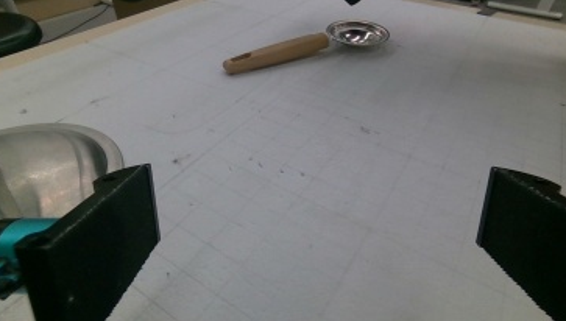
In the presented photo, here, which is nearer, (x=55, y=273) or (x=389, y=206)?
(x=55, y=273)

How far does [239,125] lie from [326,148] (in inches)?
2.96

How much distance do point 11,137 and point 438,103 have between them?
1.186 ft

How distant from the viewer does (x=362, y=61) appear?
15.49 inches

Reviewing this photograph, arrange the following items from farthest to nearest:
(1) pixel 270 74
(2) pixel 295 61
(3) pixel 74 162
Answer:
1. (2) pixel 295 61
2. (1) pixel 270 74
3. (3) pixel 74 162

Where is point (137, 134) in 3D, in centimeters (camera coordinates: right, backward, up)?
(-11.4, -26.5, 2.0)

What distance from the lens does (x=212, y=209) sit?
0.679 ft

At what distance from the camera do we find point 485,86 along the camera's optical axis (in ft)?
1.18

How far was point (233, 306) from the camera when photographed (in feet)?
0.52

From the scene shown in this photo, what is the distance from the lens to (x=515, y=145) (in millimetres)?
274

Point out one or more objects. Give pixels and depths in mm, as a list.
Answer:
- spoon (304, 47): 376 mm

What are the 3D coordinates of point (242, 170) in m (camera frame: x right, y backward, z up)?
(-0.028, -0.236, -0.007)

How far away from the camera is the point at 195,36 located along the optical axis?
0.44 meters

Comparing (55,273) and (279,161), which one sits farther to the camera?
(279,161)

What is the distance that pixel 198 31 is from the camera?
453 millimetres

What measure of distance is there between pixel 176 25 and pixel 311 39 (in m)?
0.20

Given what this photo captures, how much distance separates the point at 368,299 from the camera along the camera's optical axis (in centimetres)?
16.5

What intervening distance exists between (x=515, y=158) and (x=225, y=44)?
0.33m
